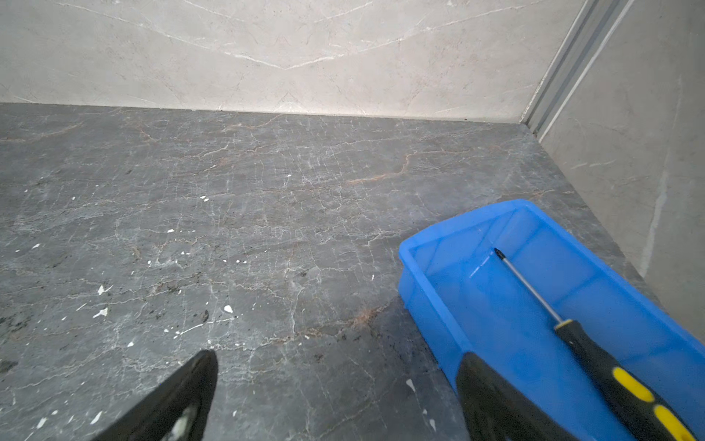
The lateral move that lines the hand up with the shallow rectangular blue plastic bin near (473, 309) is 4.7 inches to the right.
Relative to the jaws, the side-to-side position of the screwdriver is 7.3 inches to the right.
Judging by the wrist camera, the tool tip reaches alignment with the screwdriver by moving down.
Along the tool axis, the shallow rectangular blue plastic bin sits beyond the tool tip by 3.8 inches.
The axial distance from the jaws to the screwdriver is 1.2 inches.
